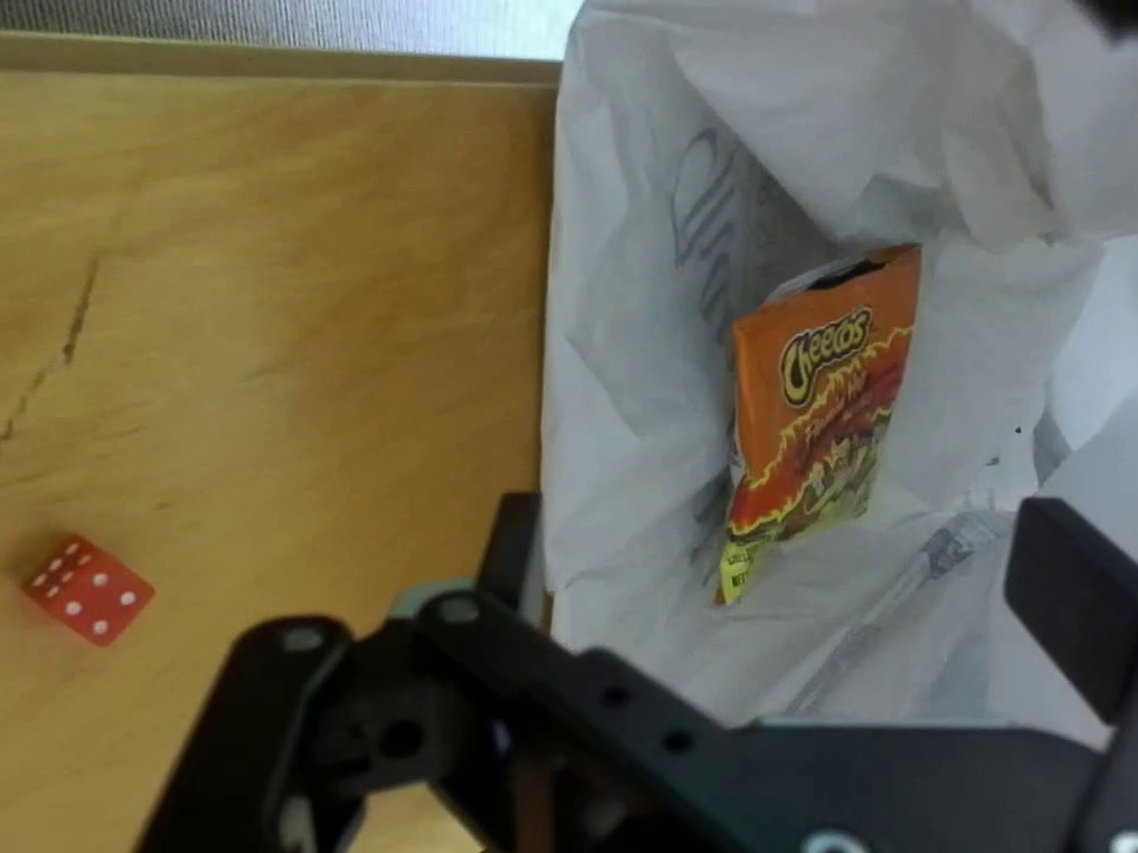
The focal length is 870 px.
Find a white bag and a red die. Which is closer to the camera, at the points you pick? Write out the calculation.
White bag: pixel (618, 391), depth ≈ 28.9 cm
Red die: pixel (90, 588), depth ≈ 17.1 cm
Comparison: 17.1 < 28.9
Closer: red die
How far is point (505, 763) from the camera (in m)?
0.100
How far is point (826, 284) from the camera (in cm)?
31.6
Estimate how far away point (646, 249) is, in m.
0.295
